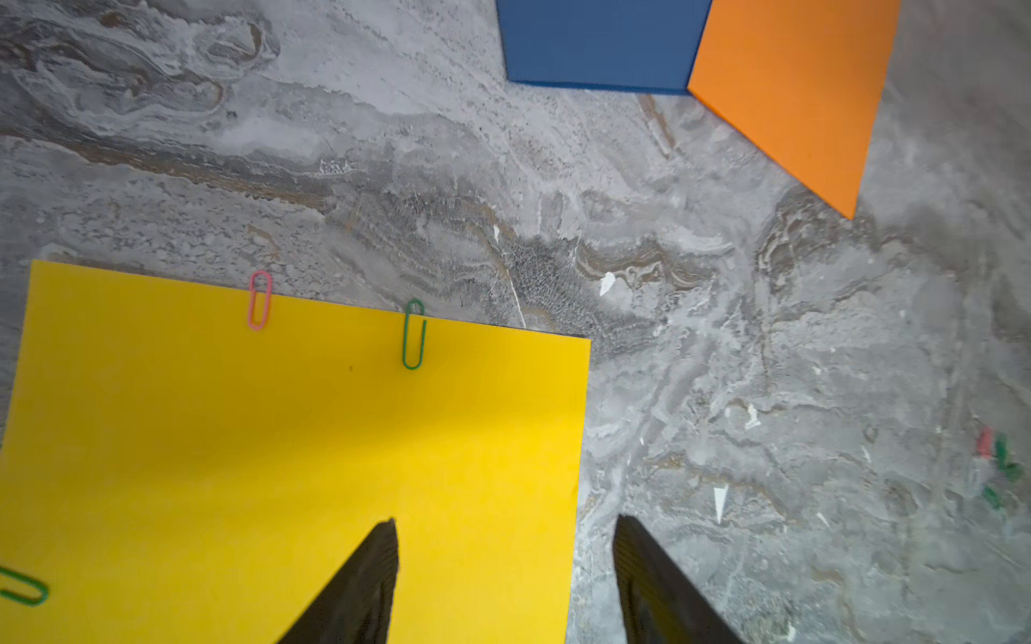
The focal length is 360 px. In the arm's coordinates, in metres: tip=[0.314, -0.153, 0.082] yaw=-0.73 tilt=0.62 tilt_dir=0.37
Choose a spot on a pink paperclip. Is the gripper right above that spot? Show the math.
Pink paperclip: at (259, 301)
Going straight down, the gripper lands at: (460, 463)
Offset right in the picture ≈ -0.078 m
Offset up in the picture ≈ 0.065 m
Picture right, in the arm's axes = (cos(yaw), sin(yaw)) = (cos(-0.73), sin(-0.73)) = (0.745, -0.667)
Picture up, in the arm's axes = (-sin(yaw), cos(yaw)) = (0.667, 0.745)
Move = offset right × picture right + offset up × picture up = -0.078 × (0.745, -0.667) + 0.065 × (0.667, 0.745) = (-0.015, 0.100) m
Goal = tip + move = (0.314, -0.153) + (-0.015, 0.100) = (0.299, -0.053) m
Distance to move = √((-0.015)² + 0.100²) = 0.101 m
Lined up (within 0.02 m)? 0.101 ≥ 0.02, so no
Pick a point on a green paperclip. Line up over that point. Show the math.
Green paperclip: at (414, 335)
Going straight down, the gripper lands at: (460, 463)
Offset right in the picture ≈ -0.020 m
Offset up in the picture ≈ 0.053 m
Picture right, in the arm's axes = (cos(yaw), sin(yaw)) = (cos(-0.73), sin(-0.73)) = (0.745, -0.667)
Picture up, in the arm's axes = (-sin(yaw), cos(yaw)) = (0.667, 0.745)
Move = offset right × picture right + offset up × picture up = -0.020 × (0.745, -0.667) + 0.053 × (0.667, 0.745) = (0.020, 0.053) m
Goal = tip + move = (0.314, -0.153) + (0.020, 0.053) = (0.334, -0.100) m
Distance to move = √(0.020² + 0.053²) = 0.057 m
Lined up already (within 0.02 m)? 0.057 ≥ 0.02, so no
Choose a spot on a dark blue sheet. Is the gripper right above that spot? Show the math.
Dark blue sheet: at (596, 39)
Going straight down, the gripper lands at: (460, 463)
Offset right in the picture ≈ 0.069 m
Offset up in the picture ≈ 0.197 m
Picture right, in the arm's axes = (cos(yaw), sin(yaw)) = (cos(-0.73), sin(-0.73)) = (0.745, -0.667)
Picture up, in the arm's axes = (-sin(yaw), cos(yaw)) = (0.667, 0.745)
Move = offset right × picture right + offset up × picture up = 0.069 × (0.745, -0.667) + 0.197 × (0.667, 0.745) = (0.183, 0.101) m
Goal = tip + move = (0.314, -0.153) + (0.183, 0.101) = (0.497, -0.052) m
Distance to move = √(0.183² + 0.101²) = 0.209 m
Lined up (within 0.02 m)? 0.209 ≥ 0.02, so no
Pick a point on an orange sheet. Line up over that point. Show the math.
Orange sheet: at (798, 83)
Going straight down, the gripper lands at: (460, 463)
Offset right in the picture ≈ 0.215 m
Offset up in the picture ≈ 0.206 m
Picture right, in the arm's axes = (cos(yaw), sin(yaw)) = (cos(-0.73), sin(-0.73)) = (0.745, -0.667)
Picture up, in the arm's axes = (-sin(yaw), cos(yaw)) = (0.667, 0.745)
Move = offset right × picture right + offset up × picture up = 0.215 × (0.745, -0.667) + 0.206 × (0.667, 0.745) = (0.298, 0.010) m
Goal = tip + move = (0.314, -0.153) + (0.298, 0.010) = (0.612, -0.143) m
Distance to move = √(0.298² + 0.010²) = 0.298 m
Lined up already (within 0.02 m)? 0.298 ≥ 0.02, so no
